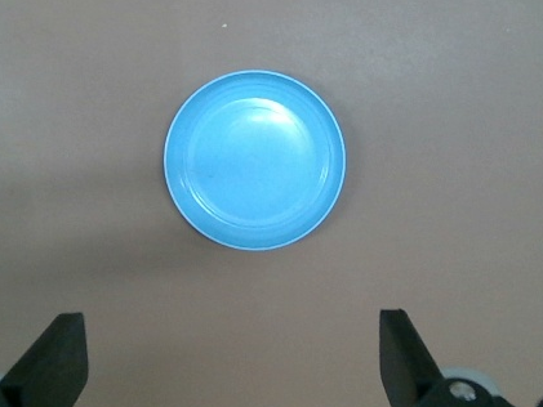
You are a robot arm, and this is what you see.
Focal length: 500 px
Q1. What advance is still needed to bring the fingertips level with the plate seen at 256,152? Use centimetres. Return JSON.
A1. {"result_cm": 39.6}

